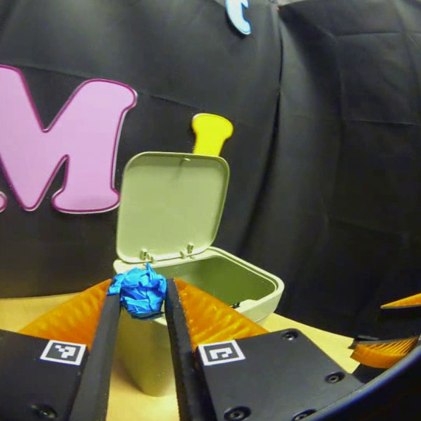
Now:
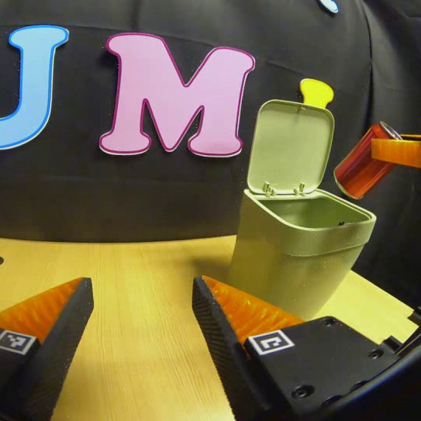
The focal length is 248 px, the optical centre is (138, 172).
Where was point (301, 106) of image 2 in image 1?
[185, 156]
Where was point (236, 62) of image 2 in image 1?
[113, 98]
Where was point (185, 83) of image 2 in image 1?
[45, 127]
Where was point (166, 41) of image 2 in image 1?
[25, 74]
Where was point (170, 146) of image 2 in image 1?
[30, 205]
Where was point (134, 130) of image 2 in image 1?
out of view
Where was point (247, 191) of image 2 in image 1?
[119, 262]
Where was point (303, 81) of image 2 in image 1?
[196, 117]
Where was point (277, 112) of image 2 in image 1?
[154, 167]
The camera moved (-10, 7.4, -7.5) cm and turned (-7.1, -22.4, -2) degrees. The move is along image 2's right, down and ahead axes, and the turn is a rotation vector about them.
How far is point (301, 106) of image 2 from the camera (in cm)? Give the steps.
Match in image 1: (185, 156)
Lens distortion: too large to triangulate
Depth by eye ≈ 38.4 cm
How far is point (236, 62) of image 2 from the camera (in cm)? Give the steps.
Match in image 1: (113, 98)
Lens distortion: too large to triangulate
Depth by eye ≈ 50.6 cm
